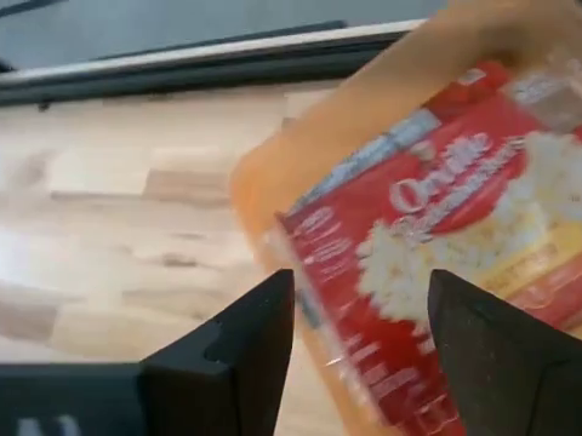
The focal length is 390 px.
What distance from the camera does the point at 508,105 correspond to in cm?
18.1

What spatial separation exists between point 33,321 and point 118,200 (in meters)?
0.119

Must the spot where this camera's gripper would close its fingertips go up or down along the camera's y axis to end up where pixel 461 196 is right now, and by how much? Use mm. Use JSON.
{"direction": "up", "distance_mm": 29}

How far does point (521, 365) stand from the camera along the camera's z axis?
6.0cm

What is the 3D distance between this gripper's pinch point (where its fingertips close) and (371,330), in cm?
6.3

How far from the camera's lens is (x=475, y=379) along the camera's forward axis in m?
0.075

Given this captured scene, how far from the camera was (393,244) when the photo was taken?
172mm

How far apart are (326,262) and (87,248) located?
0.791 feet

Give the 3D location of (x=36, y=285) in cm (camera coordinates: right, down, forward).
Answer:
(-21.3, 5.7, 34.7)

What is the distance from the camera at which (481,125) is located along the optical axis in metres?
0.181

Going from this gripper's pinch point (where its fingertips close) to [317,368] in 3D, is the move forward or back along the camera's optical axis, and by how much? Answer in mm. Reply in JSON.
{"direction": "forward", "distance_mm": 59}

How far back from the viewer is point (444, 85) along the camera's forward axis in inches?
8.87

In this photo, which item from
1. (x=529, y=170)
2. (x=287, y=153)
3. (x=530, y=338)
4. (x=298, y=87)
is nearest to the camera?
(x=530, y=338)

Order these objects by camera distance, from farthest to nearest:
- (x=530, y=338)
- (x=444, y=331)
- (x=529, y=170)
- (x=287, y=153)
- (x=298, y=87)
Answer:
(x=298, y=87) → (x=287, y=153) → (x=529, y=170) → (x=444, y=331) → (x=530, y=338)

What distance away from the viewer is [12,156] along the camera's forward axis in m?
0.420

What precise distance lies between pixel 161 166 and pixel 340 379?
0.783ft

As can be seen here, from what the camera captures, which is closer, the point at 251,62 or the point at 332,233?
the point at 332,233

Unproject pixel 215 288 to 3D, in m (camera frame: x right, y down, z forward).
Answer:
(-0.051, 0.049, 0.275)

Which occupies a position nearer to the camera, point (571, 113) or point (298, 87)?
point (571, 113)

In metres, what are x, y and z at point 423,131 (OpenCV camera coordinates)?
(0.069, -0.045, 0.198)

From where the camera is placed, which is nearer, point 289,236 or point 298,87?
point 289,236

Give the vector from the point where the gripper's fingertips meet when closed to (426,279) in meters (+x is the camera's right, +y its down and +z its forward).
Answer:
(0.038, 0.007, 0.055)

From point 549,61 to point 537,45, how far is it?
0.014 metres

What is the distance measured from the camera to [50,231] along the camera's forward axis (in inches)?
14.24

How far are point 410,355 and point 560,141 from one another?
0.384 ft

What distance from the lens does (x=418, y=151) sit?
187 mm

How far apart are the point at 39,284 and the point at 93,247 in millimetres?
61
